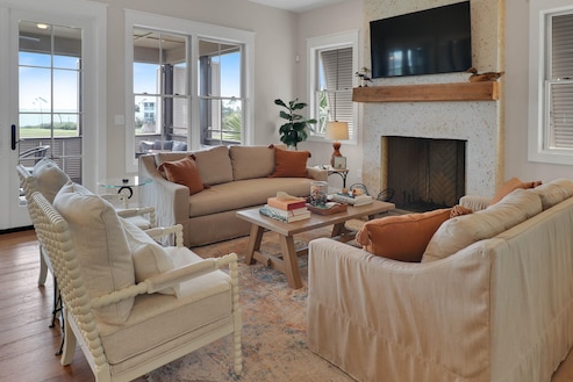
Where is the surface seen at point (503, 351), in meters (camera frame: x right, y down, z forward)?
(0.79, 0.58, 1.60)

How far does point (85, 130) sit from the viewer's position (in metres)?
4.87

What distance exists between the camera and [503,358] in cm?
160

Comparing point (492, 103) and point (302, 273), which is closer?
point (302, 273)

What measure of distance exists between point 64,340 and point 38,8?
3.72m

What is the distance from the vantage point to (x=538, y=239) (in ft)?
5.91

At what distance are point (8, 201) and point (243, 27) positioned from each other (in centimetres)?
377

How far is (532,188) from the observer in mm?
2465

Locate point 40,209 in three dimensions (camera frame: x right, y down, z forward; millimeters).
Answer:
(-983, 74, 1685)

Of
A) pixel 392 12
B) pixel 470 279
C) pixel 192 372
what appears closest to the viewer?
pixel 470 279

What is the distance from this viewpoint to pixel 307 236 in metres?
4.43

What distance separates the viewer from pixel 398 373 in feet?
6.05

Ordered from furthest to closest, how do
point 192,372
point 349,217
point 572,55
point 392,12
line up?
point 392,12
point 572,55
point 349,217
point 192,372

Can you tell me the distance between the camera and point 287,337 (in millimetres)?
2433

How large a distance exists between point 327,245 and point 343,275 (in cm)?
17

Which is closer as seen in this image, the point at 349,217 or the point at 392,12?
the point at 349,217

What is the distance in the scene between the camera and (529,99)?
4.29 metres

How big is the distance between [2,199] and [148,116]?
189cm

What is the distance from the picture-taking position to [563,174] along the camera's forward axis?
13.7 feet

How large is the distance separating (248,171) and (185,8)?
231 cm

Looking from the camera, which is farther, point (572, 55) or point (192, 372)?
point (572, 55)

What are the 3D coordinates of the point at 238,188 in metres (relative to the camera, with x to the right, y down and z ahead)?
(-0.51, -0.03, 4.57)

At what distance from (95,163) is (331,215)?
120 inches
